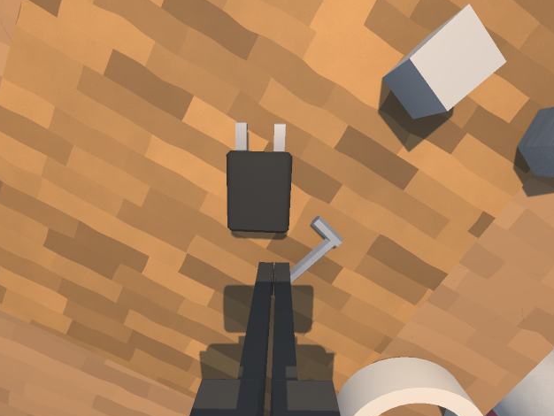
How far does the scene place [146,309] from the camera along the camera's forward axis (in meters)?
0.18

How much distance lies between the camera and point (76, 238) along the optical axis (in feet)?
0.54

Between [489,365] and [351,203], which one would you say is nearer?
[351,203]

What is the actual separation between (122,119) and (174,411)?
0.23m

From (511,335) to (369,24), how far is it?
23.4cm

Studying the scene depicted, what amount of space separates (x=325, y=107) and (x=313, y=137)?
1.8cm

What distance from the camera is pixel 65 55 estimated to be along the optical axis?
0.453ft

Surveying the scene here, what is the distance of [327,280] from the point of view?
169 mm

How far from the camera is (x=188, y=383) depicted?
0.19 m

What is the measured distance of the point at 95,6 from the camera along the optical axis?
0.433 feet

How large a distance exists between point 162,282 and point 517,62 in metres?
0.26

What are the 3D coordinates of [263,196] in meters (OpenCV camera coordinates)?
(-0.008, -0.006, 0.137)

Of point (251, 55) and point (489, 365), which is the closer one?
point (251, 55)

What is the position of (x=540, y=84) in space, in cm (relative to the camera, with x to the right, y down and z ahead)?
(14.9, -7.0, 13.6)

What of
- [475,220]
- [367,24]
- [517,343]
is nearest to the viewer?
[367,24]

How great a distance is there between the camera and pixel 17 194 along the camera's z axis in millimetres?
159

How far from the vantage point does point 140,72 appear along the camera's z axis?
0.457ft
